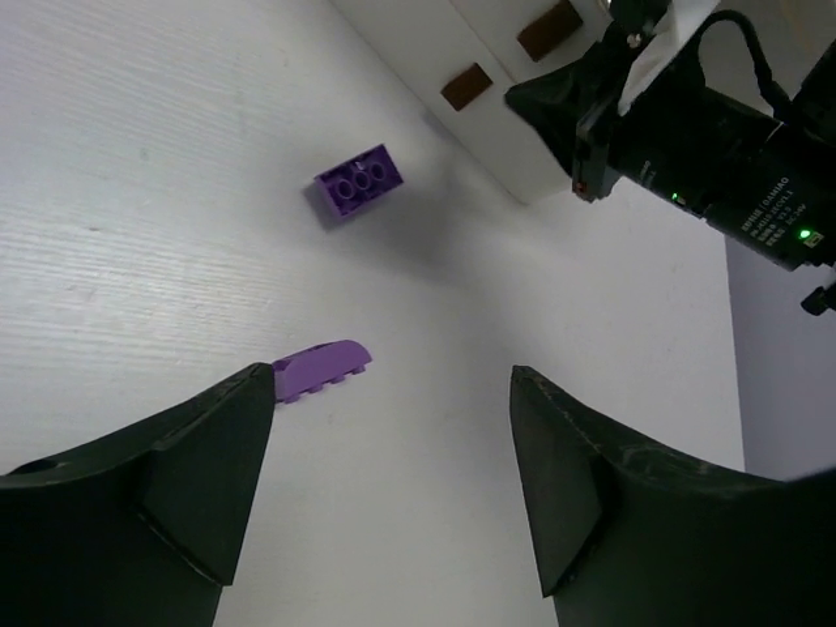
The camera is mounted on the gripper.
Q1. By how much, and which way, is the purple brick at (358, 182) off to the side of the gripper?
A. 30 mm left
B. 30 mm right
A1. A. 30 mm left

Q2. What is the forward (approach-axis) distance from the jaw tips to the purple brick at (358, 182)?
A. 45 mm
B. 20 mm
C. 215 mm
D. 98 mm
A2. C. 215 mm

